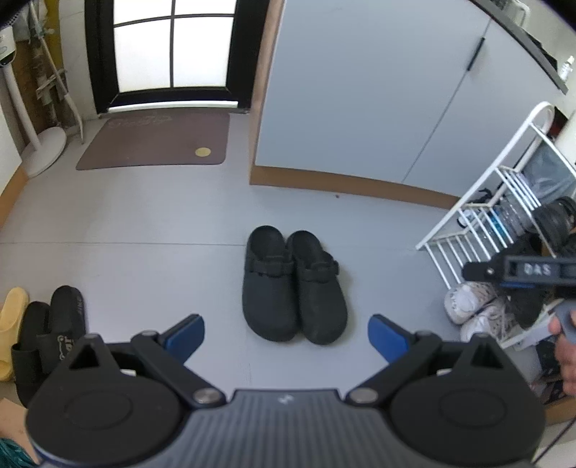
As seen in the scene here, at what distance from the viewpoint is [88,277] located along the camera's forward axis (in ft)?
1.747

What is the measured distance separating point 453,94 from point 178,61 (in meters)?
1.009

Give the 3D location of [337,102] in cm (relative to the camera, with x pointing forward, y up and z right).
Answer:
(56.5, 37.0, 12.5)

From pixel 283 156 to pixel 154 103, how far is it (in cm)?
74.2

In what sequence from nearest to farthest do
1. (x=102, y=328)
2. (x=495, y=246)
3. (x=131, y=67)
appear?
1. (x=102, y=328)
2. (x=495, y=246)
3. (x=131, y=67)

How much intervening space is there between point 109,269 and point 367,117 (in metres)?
0.767

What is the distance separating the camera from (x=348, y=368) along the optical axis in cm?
55.0

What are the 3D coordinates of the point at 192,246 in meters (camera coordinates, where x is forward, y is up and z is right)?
(0.644, 0.018, -0.240)

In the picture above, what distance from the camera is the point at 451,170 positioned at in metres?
0.767

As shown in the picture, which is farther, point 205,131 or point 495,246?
point 205,131

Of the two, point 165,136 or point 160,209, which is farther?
point 165,136

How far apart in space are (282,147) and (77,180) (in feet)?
2.342

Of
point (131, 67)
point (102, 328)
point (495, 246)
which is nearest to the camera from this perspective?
point (102, 328)

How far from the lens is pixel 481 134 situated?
2.049 ft

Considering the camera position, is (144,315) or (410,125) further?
(410,125)

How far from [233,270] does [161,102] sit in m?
0.886

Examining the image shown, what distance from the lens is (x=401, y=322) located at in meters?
0.638

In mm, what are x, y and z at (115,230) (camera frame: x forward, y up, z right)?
(620, 63, -470)

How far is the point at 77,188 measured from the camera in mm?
668

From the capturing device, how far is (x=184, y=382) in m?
0.065

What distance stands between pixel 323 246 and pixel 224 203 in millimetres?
308

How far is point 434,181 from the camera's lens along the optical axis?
81.7cm

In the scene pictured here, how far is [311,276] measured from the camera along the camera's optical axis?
56.1 cm
